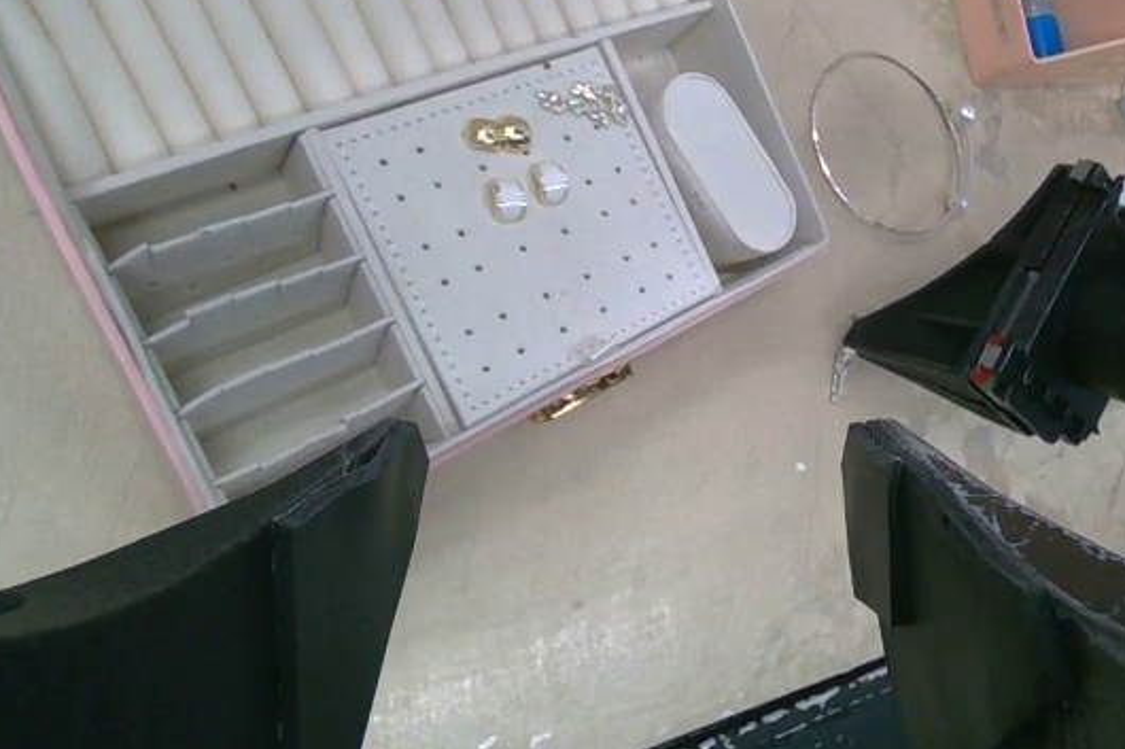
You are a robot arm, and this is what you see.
**Question:** If the box at (293, 334) were slid straight up to the top edge of the photo, would it still be in the right half?
**Answer:** no

**Question:** Turn this picture through a half turn: is the box at (293, 334) then on the right or left of it?
**Answer:** right

